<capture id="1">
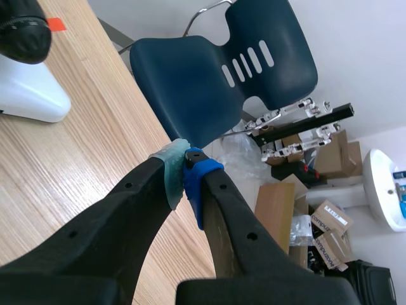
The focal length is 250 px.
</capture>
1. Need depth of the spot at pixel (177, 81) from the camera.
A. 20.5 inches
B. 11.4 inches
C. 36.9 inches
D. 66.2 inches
C
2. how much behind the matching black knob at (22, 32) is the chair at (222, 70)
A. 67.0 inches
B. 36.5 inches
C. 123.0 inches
B
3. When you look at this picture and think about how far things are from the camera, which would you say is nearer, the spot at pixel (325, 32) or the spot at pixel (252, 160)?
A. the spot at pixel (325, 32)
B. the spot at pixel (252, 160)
A
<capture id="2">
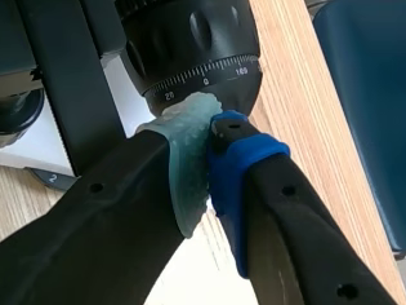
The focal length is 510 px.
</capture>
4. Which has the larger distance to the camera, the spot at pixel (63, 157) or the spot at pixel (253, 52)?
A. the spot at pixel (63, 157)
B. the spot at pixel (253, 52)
A
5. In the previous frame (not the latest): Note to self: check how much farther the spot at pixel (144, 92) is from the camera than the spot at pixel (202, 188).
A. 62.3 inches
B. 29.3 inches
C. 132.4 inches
B
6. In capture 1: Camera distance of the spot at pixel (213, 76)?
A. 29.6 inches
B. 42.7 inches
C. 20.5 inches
B
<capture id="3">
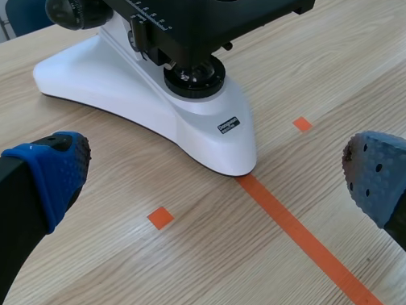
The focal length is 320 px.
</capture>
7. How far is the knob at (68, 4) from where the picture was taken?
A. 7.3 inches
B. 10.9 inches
B
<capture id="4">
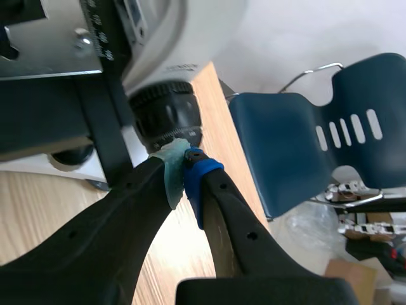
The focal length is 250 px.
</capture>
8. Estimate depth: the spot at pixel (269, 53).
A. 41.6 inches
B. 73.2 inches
A
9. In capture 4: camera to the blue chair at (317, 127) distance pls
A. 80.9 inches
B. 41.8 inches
B
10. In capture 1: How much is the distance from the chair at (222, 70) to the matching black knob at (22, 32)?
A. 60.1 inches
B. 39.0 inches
B
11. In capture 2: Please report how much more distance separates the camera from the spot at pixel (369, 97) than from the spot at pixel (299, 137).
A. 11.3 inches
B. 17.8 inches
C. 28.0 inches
B
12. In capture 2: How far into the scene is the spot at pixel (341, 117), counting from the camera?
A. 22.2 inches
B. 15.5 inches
B
